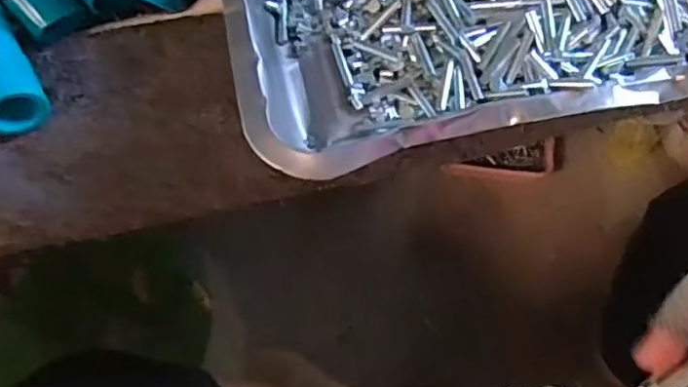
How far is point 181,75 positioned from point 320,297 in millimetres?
623

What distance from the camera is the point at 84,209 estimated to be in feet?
1.183

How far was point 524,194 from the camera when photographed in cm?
93.0

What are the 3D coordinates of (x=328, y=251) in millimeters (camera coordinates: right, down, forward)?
(-18, 82, 950)

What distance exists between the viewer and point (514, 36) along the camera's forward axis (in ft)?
1.012

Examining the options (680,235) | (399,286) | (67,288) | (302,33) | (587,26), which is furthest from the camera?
(399,286)

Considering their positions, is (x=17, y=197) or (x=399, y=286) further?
(x=399, y=286)

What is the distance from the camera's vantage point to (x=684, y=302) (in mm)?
237

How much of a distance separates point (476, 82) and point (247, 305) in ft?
2.305

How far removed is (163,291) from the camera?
32.63 inches

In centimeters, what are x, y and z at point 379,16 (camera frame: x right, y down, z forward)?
(1.9, -9.2, 33.4)

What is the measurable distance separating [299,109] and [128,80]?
0.323 ft

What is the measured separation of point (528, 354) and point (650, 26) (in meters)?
0.608

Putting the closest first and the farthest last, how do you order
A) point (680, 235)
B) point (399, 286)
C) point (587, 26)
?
point (587, 26)
point (680, 235)
point (399, 286)

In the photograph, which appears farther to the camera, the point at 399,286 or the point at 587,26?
the point at 399,286

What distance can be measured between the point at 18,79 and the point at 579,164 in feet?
2.616

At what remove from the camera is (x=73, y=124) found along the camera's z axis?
0.345 metres

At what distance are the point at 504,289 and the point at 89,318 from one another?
19.48 inches

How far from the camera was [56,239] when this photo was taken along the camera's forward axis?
0.367 metres

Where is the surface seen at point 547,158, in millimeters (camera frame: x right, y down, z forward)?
(309, -53, 954)

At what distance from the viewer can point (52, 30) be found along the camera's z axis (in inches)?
14.45

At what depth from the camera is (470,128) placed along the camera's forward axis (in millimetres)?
292
